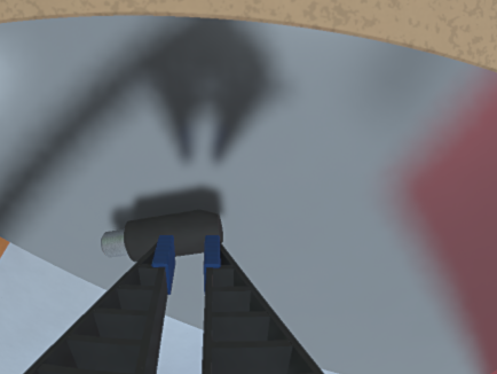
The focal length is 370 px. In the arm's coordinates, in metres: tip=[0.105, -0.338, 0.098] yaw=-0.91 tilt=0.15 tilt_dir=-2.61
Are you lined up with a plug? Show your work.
Plug: at (150, 228)
Where the gripper would land: (196, 193)
Error right in the image ≈ -0.019 m
Error up in the image ≈ -0.009 m
Image right, in the arm's axes = (cos(yaw), sin(yaw)) = (cos(-0.91), sin(-0.91)) = (0.614, -0.790)
Image up, in the arm's axes = (-sin(yaw), cos(yaw)) = (0.790, 0.614)
Move = error right × image right + error up × image up = -0.019 × (0.614, -0.790) + (-0.009) × (0.790, 0.614) = (-0.019, 0.009) m
Target = tip + move = (0.105, -0.338) + (-0.019, 0.009) = (0.086, -0.329) m
Distance to move = √((-0.019)² + 0.009²) = 0.021 m
Lined up (within 0.02 m)? 0.021 ≥ 0.02, so no
